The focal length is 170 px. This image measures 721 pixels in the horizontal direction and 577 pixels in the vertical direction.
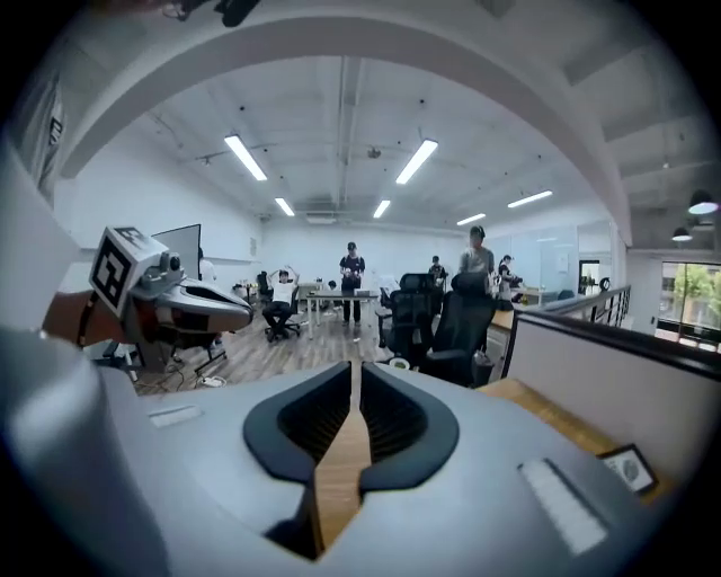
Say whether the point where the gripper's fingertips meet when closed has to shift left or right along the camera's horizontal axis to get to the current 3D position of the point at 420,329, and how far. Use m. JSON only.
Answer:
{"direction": "right", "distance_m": 0.626}

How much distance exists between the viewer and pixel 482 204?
16.553 ft

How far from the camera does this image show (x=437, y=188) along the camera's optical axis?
14.750 feet

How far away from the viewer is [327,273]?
598.6 centimetres

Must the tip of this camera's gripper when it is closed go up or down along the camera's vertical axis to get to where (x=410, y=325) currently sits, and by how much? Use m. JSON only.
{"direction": "down", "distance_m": 0.291}

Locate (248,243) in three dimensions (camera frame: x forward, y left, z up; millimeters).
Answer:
(5005, 3677, 1366)

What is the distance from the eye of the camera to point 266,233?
18.482 feet

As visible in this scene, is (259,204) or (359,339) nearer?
(359,339)

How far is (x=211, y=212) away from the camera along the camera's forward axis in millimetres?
3103

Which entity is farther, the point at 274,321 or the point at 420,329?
the point at 274,321

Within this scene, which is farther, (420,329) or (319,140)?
(319,140)

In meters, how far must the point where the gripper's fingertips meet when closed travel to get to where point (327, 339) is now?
3.031

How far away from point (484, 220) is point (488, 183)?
2050 millimetres

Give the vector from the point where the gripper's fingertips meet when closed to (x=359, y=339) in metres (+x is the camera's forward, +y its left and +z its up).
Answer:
(2.866, -0.019, -0.928)

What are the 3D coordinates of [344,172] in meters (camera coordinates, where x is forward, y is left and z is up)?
(3.699, 0.365, 2.725)

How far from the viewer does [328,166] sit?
337.3cm

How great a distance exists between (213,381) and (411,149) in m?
5.033

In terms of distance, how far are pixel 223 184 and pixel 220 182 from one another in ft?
0.418

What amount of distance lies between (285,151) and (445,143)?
3212 millimetres

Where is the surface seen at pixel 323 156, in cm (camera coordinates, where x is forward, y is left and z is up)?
(299.5, 72.9, 266.8)

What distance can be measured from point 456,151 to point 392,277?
10.841 ft

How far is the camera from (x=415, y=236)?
6036 mm

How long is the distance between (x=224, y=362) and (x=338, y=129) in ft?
13.150

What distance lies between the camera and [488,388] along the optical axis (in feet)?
1.592

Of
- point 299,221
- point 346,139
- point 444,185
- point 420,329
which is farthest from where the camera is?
point 299,221

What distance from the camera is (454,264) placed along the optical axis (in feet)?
20.589

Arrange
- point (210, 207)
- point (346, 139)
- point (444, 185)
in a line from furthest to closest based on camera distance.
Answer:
point (444, 185)
point (210, 207)
point (346, 139)
